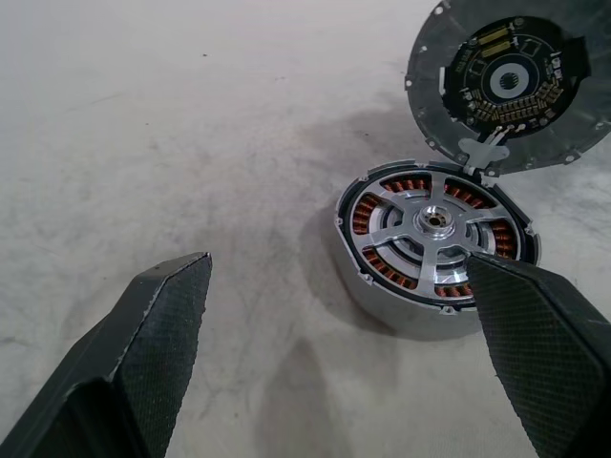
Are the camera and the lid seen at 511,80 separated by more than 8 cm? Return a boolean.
True

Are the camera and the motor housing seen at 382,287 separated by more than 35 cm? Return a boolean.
False

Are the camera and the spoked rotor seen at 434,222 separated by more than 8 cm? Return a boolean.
True

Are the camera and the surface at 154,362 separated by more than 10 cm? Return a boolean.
False

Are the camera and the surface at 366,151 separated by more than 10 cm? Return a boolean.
True

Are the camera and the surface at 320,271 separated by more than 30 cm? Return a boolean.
False

